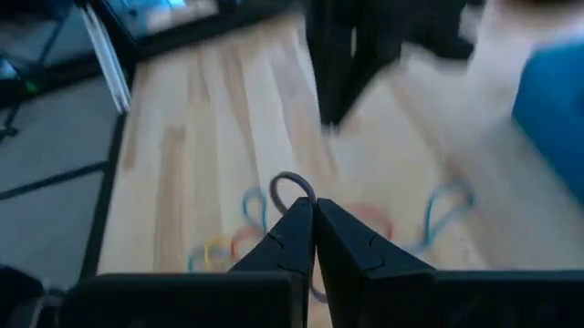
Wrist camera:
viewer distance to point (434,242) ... 10.0 in.
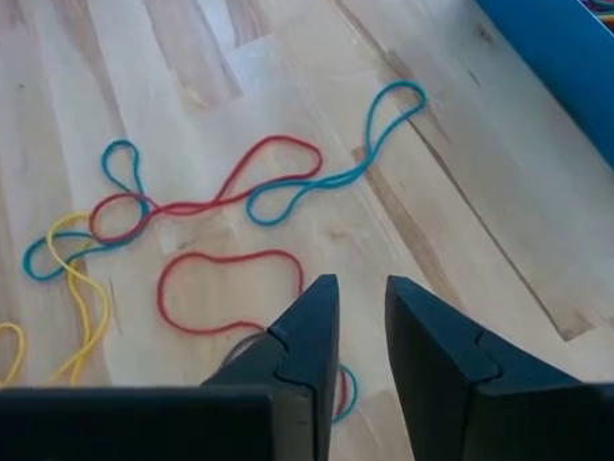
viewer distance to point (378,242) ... 9.9 in.
